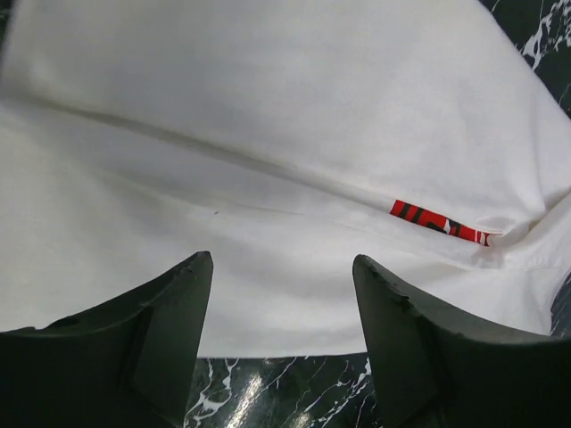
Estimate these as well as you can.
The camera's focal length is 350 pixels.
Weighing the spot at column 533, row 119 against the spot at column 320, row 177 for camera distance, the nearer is the spot at column 320, row 177.
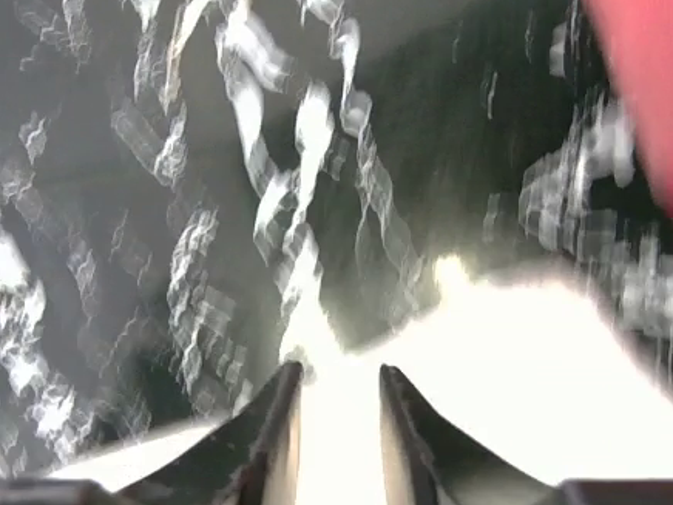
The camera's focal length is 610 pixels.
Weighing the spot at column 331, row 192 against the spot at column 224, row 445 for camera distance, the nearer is the spot at column 224, row 445.
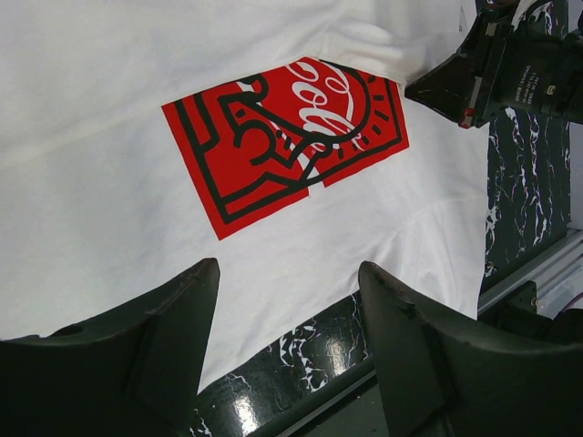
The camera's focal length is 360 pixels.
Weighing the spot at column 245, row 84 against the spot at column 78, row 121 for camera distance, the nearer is the spot at column 78, row 121.
